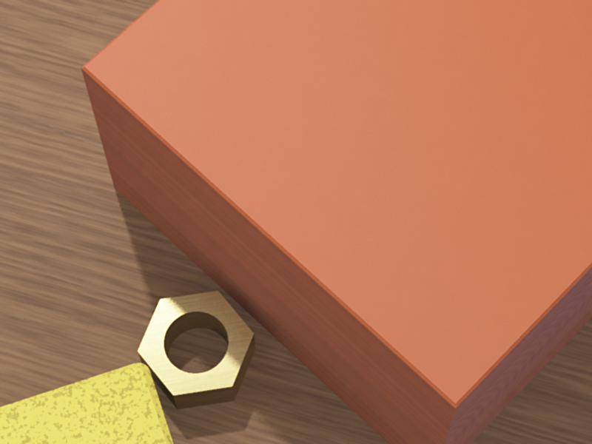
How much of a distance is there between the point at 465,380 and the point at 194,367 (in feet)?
0.408

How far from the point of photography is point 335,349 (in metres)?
0.497

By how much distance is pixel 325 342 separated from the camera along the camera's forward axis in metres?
0.501

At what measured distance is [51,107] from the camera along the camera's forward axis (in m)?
0.579

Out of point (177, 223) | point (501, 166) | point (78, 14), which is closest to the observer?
point (501, 166)

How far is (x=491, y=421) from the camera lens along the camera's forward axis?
534 mm

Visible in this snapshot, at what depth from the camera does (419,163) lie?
0.471m

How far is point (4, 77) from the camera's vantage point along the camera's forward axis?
583 millimetres

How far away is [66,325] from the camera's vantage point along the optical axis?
0.550 meters

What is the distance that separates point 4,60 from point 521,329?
0.227 meters

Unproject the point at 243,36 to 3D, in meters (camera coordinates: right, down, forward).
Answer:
(-0.015, -0.054, 0.486)

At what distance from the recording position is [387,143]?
18.63 inches

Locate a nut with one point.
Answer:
[186, 319]

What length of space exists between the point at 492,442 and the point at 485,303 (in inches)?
3.66

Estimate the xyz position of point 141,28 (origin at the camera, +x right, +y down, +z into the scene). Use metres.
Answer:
(-0.045, -0.056, 0.487)

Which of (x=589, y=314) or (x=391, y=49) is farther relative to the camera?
(x=589, y=314)

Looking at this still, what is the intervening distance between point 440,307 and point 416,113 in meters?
0.058
